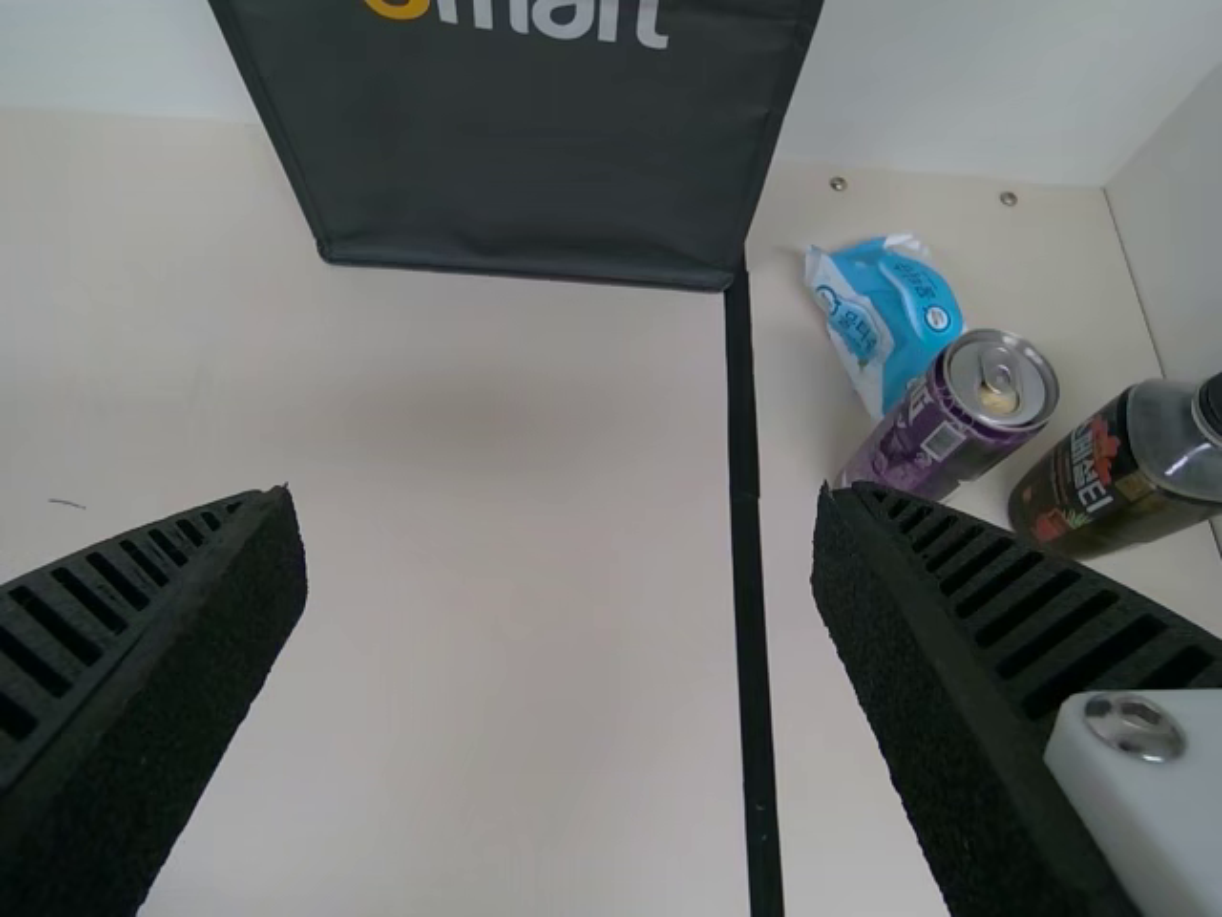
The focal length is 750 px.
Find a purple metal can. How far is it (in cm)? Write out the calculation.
Pixel: (986, 392)
Edges: (909, 388), (990, 469)
Size in the image = sqrt((990 - 909)^2 + (469 - 388)^2) = 115 px
Physical size ≈ 5.4 cm
Depth = focal length * physical size / size in the image = 750 * 5.4 / 115 = 35.2 cm
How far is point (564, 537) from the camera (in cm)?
44.8
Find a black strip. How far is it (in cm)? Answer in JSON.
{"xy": [739, 363], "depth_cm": 50.9}
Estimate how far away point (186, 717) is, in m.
0.079
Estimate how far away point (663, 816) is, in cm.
38.9
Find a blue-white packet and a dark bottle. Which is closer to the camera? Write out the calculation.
Blue-white packet: pixel (892, 310), depth ≈ 47.0 cm
Dark bottle: pixel (1135, 476), depth ≈ 37.2 cm
Depths: 37.2 < 47.0
Closer: dark bottle
